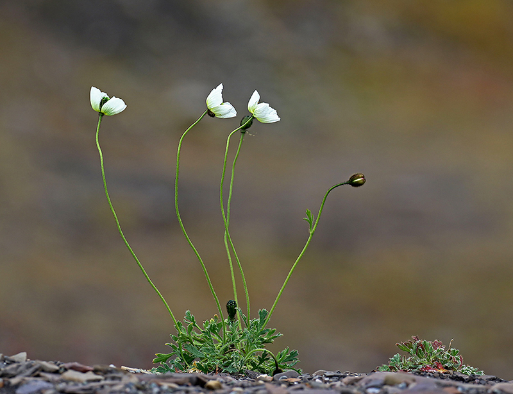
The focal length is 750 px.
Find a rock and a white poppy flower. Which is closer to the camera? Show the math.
Rock: at (81, 376), depth ~ 51.1 cm
White poppy flower: at (106, 102), depth ~ 62.9 cm
Depths: 51.1 < 62.9
Closer: rock
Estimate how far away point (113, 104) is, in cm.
63.1
